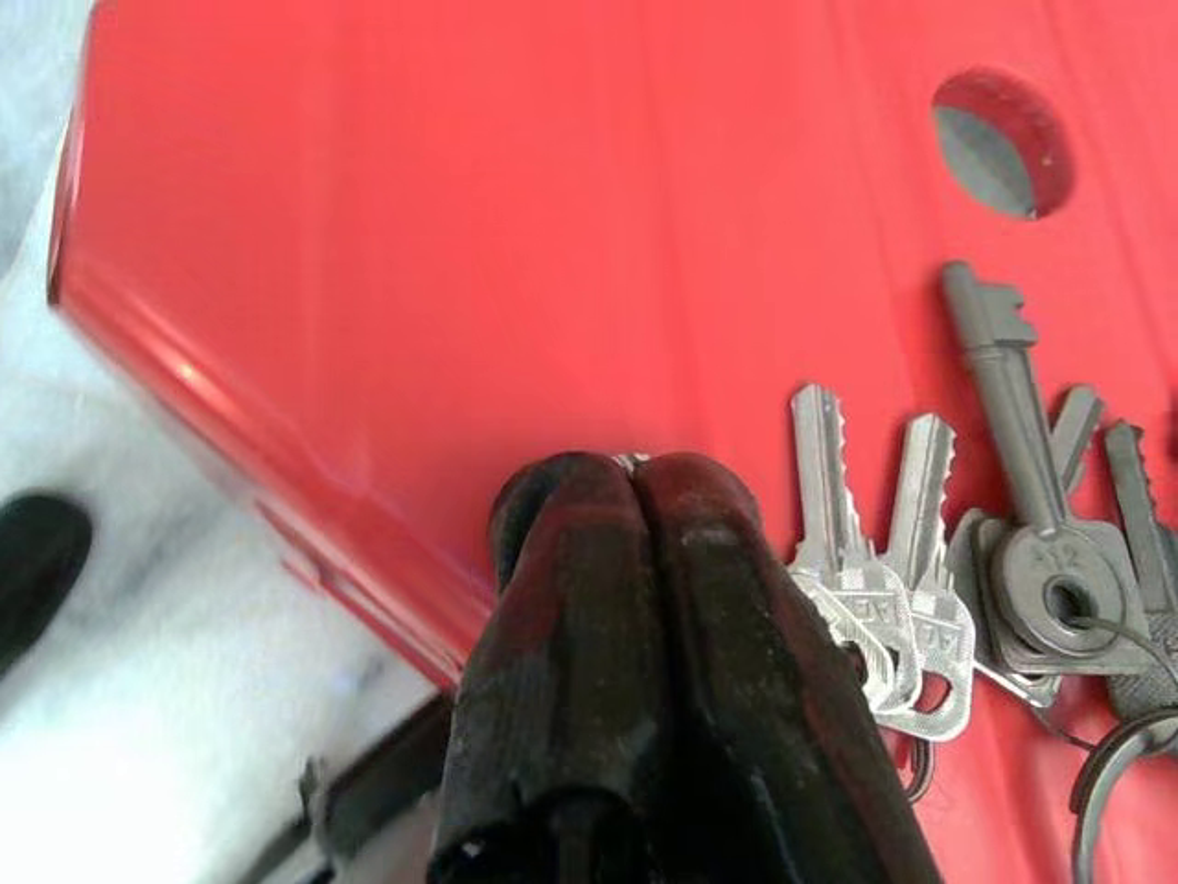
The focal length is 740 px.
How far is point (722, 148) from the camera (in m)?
0.135
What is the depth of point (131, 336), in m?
0.099
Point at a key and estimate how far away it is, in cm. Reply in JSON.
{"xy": [1061, 566], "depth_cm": 11.5}
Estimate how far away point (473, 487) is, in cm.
10.2
